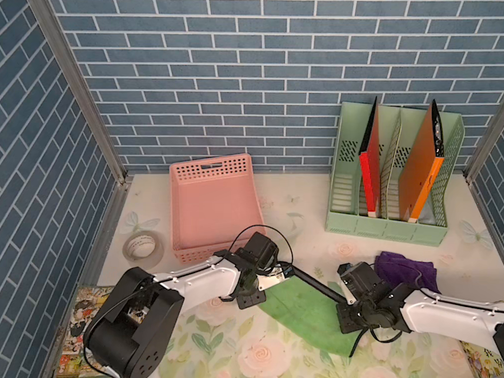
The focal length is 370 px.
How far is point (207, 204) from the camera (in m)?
1.14
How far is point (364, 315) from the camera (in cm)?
75.6
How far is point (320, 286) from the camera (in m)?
0.97
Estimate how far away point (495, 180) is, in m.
1.15
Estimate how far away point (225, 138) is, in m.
1.17
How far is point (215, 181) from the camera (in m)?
1.20
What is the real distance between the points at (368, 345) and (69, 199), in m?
0.85
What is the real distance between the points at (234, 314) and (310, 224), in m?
0.35
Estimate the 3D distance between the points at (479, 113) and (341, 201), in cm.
48.1
